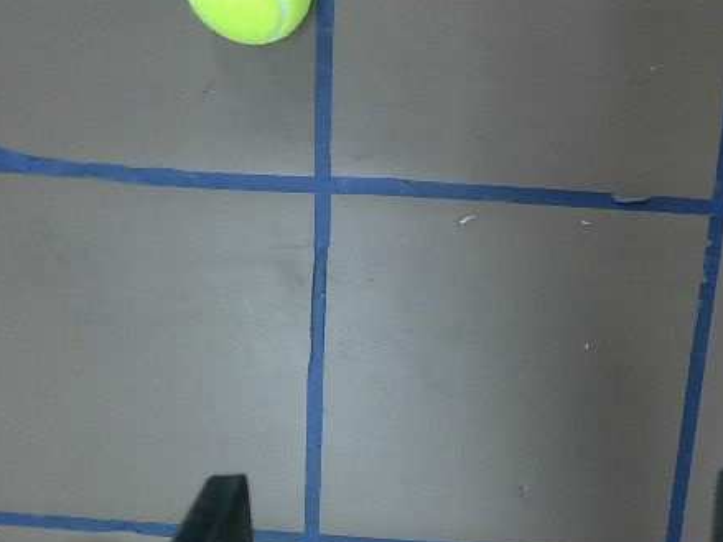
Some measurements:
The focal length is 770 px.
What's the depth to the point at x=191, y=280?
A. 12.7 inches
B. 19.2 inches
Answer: B
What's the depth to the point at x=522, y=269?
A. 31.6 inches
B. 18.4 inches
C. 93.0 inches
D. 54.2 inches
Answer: B
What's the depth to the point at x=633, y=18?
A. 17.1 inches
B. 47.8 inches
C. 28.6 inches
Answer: A
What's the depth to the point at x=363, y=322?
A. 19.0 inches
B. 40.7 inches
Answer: A
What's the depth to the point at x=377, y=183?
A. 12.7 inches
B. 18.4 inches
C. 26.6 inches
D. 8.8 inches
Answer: B
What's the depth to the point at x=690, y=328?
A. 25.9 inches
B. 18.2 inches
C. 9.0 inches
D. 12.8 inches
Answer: B
